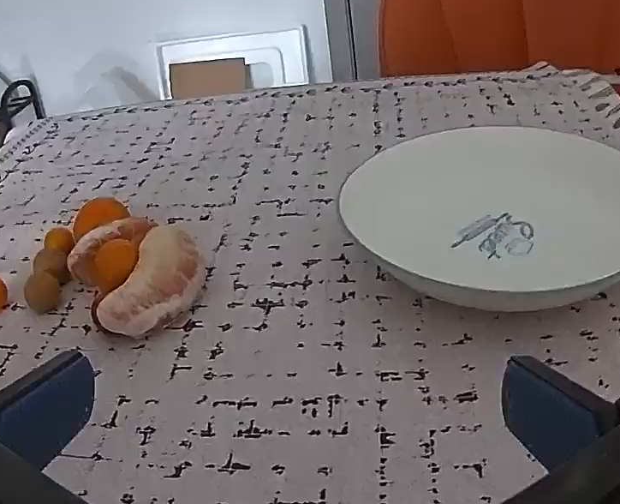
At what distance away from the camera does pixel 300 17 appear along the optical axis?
1.82 metres

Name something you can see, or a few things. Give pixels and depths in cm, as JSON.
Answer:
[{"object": "orange chair", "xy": [530, 1], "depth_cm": 88.6}, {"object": "empty white bowl", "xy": [504, 219], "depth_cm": 41.0}]

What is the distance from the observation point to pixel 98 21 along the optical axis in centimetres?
186.6

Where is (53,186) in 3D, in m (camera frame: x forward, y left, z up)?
(0.554, 0.236, 0.058)

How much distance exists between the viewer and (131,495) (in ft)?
0.86

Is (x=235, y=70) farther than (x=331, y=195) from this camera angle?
Yes

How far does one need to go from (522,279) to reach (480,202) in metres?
0.09

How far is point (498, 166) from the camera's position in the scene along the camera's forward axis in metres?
0.44

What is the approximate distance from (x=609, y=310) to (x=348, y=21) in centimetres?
164.6

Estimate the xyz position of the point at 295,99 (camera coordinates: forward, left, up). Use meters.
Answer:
(0.670, 0.015, 0.162)

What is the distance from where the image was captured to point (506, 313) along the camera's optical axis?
34.0 centimetres

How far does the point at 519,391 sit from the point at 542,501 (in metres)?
0.06

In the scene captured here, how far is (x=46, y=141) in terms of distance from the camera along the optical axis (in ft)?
2.20

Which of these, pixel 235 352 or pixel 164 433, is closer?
pixel 164 433

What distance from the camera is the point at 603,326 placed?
31.7 cm

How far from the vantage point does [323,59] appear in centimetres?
187.9

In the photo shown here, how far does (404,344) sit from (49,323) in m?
0.22
